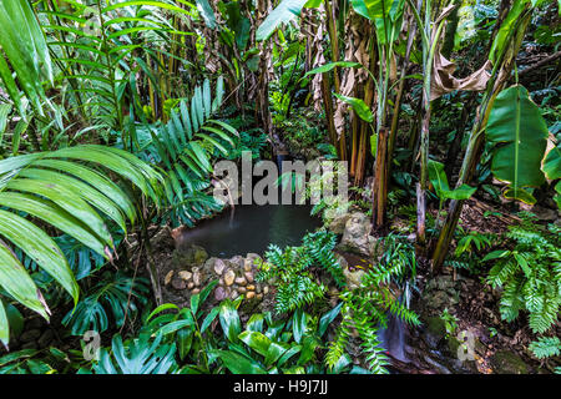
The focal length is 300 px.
what is distance of the rock at column 359, row 236 to the camera
[metres] Answer in JSON.
Answer:
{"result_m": 2.82}
Can you tell how far pixel column 501, row 163 is from the camera (metres)? Answer in JSON.
Answer:
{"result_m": 1.97}
camera to pixel column 539, row 272 distance pls
[metres] Answer in JSON.
Answer:
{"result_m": 2.04}
Between pixel column 455, row 312 and pixel column 11, row 45, which is further from where the shot was taken? Answer in JSON.
Answer:
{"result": "pixel column 455, row 312"}
Work out how far the rock at column 359, row 236 is from pixel column 539, row 272. [metres] Answer in JSON.
Answer:
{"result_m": 1.29}
How far would I have to move to get from pixel column 455, row 312 to pixel column 11, row 45 in a straight line (metres)? Answer in JSON.
Answer:
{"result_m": 2.93}
